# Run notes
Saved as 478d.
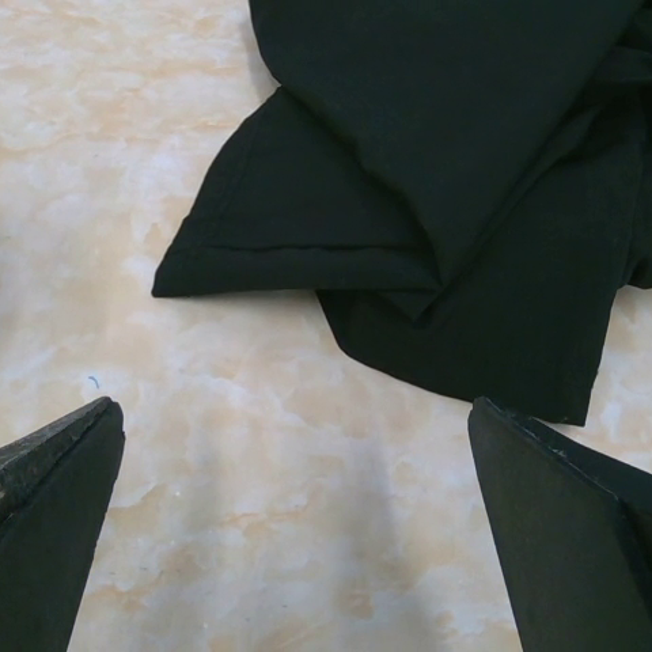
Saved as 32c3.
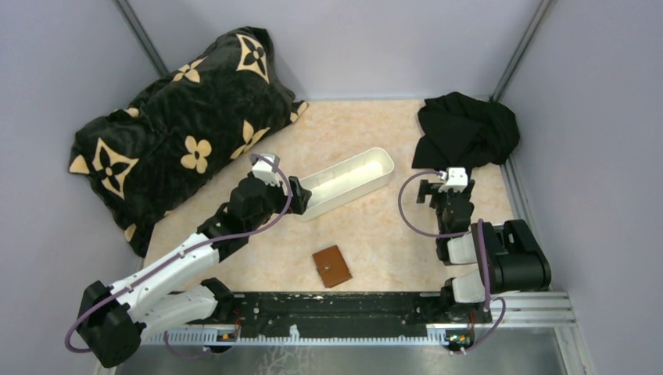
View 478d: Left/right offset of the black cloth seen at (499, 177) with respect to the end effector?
7.0cm to the right
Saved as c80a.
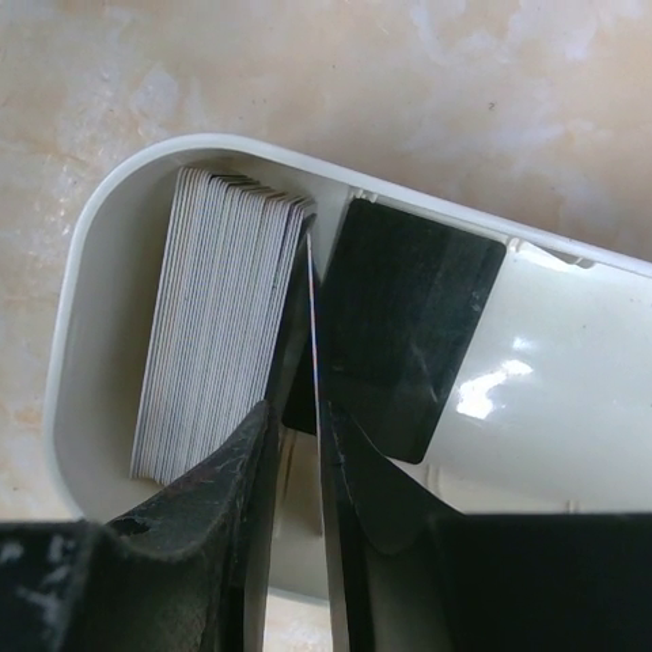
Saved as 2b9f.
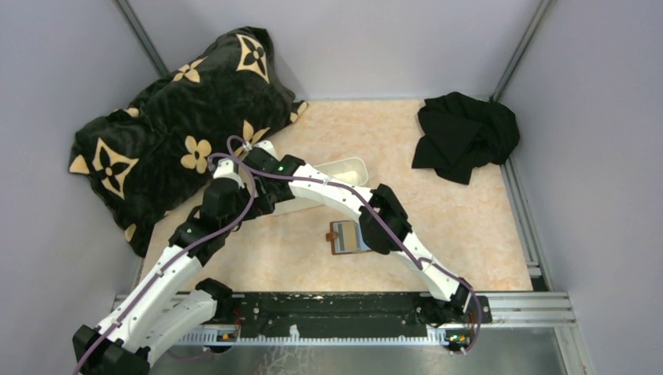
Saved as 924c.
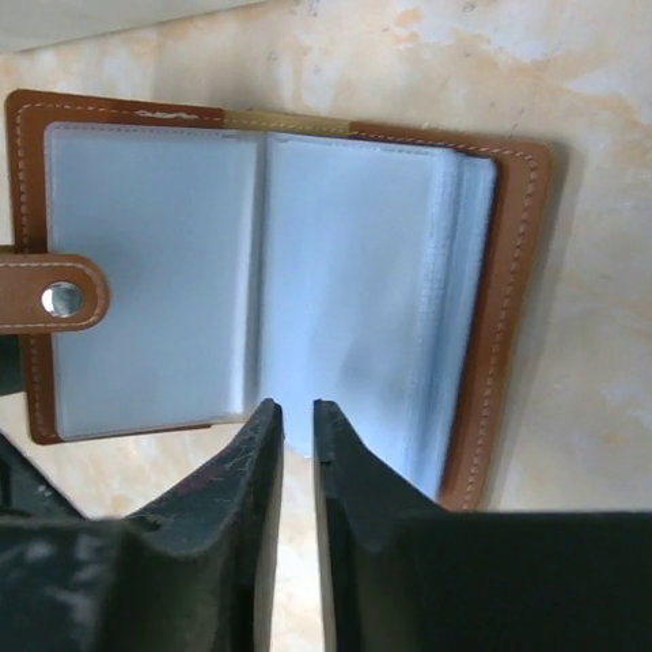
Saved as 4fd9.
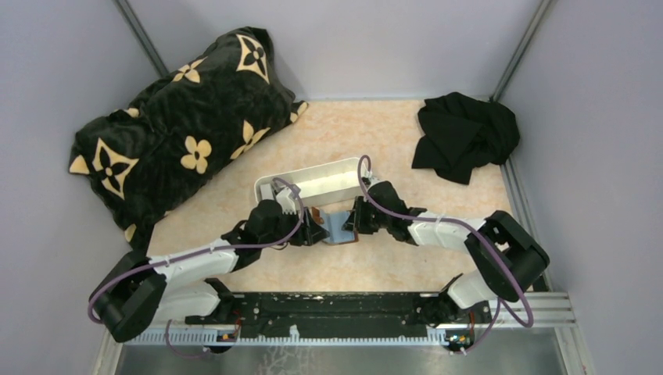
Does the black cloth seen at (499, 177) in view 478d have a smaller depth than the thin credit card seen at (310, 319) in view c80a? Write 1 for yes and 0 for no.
0
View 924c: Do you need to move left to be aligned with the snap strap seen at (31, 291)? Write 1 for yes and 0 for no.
1
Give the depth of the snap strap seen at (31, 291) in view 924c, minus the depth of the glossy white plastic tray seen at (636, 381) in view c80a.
-5.6cm
